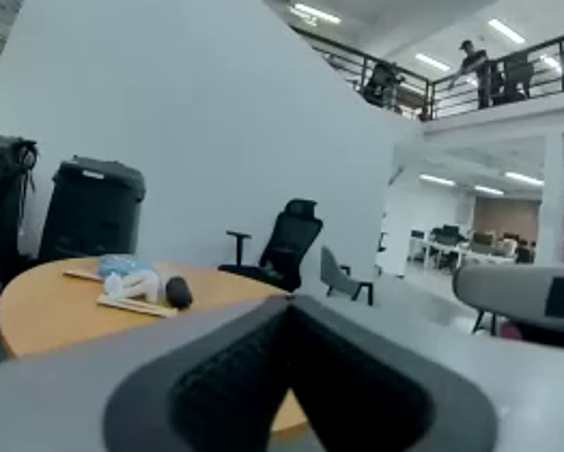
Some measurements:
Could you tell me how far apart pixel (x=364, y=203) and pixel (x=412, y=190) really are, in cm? roughly 437.1 cm
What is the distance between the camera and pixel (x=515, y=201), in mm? Roughly 7547 mm.
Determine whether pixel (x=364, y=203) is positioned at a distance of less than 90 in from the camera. no
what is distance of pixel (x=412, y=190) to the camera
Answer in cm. The depth is 712.4 cm.
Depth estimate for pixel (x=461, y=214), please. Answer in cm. Roughly 789.3 cm from the viewpoint.
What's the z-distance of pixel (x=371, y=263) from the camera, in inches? Approximately 135.5 in.
